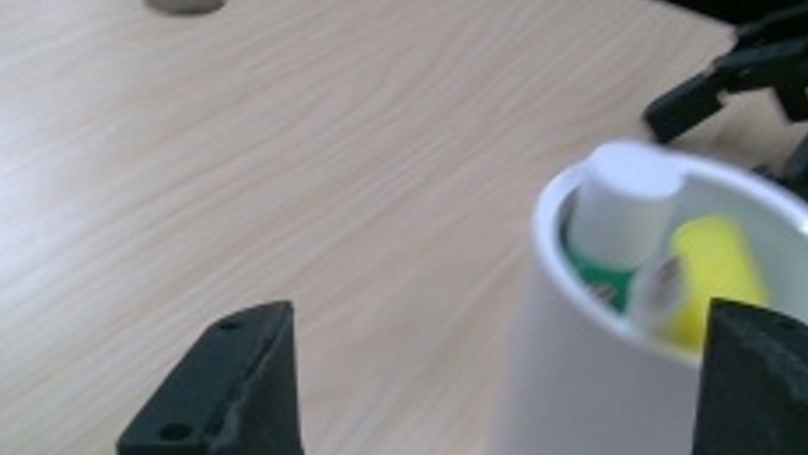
(1) If the photo were rotated a quarter turn counterclockwise, would the white cap at x=620, y=225 end up nearer the bottom or top?
[A] bottom
[B] top
Solution: B
(2) To get the white cap at x=620, y=225 out of the picture by the shortest sideways route, do I slide it left or right?
[A] left
[B] right
Solution: B
